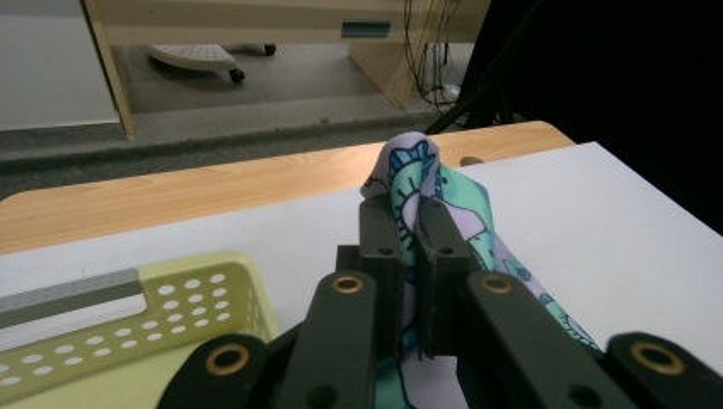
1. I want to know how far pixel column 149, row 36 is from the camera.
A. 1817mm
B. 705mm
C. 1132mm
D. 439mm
C. 1132mm
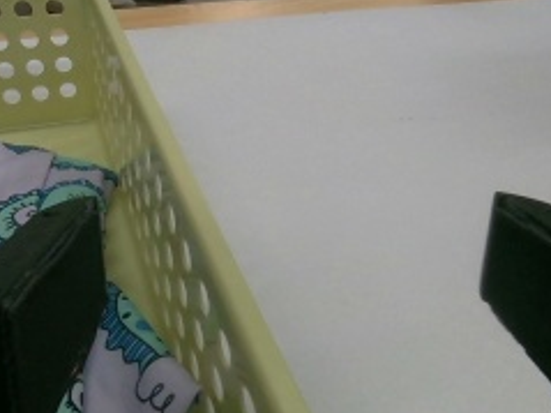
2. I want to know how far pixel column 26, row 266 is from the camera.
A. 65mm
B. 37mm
A. 65mm
